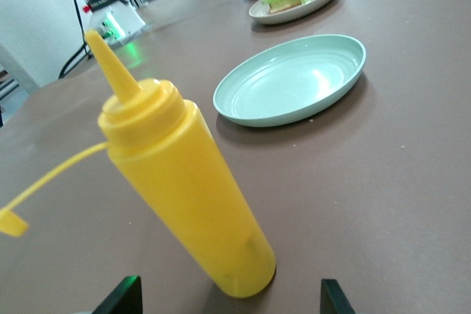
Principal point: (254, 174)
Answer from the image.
Q: Along the camera axes (x right, y down, z forward), how far is the bottle from the camera in each direction? Give signed values in centimetres.
A: -3.8, -1.0, 12.7
